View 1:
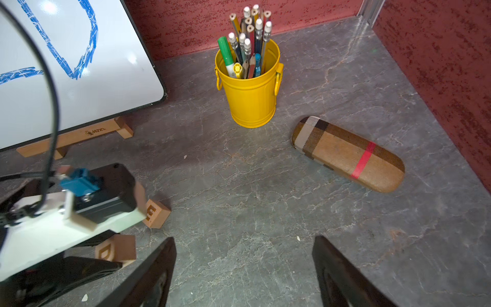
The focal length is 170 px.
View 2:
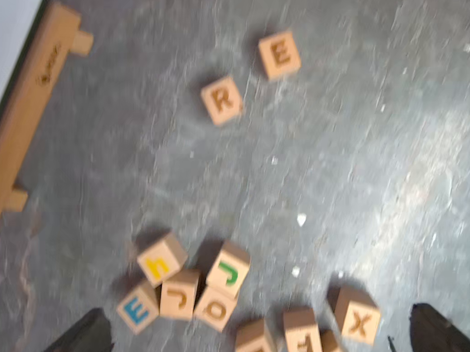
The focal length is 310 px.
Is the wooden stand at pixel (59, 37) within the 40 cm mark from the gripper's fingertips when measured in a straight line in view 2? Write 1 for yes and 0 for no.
1
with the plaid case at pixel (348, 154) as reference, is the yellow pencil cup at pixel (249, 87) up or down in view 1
up
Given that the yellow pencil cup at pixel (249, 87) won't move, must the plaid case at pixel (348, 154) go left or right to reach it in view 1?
left
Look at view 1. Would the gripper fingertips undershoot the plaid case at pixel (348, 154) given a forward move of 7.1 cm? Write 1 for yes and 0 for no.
1
